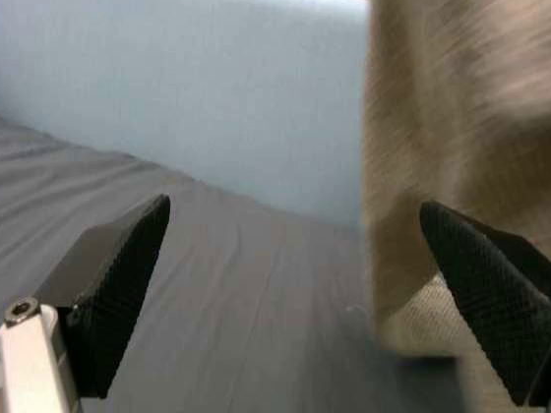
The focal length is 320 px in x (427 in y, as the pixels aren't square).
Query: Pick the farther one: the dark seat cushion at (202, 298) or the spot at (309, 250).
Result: The spot at (309, 250), I'd say.
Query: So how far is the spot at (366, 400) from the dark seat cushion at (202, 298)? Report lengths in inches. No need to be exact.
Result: Straight line: 9in.
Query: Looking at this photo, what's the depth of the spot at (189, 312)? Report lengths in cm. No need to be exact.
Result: I'd estimate 41cm.
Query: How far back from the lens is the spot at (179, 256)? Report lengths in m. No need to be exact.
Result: The camera is 0.50m from the spot at (179, 256).
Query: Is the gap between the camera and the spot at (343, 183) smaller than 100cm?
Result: Yes
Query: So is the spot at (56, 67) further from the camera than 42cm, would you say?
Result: Yes
